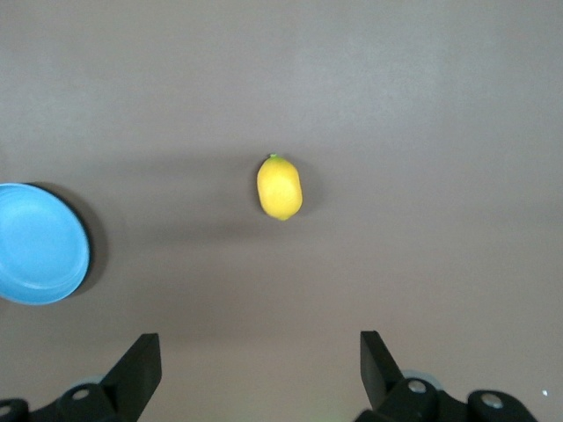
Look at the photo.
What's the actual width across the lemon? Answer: 57 millimeters
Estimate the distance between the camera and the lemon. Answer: 451 millimeters
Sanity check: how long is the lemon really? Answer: 93 millimeters
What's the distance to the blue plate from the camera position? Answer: 529 millimeters
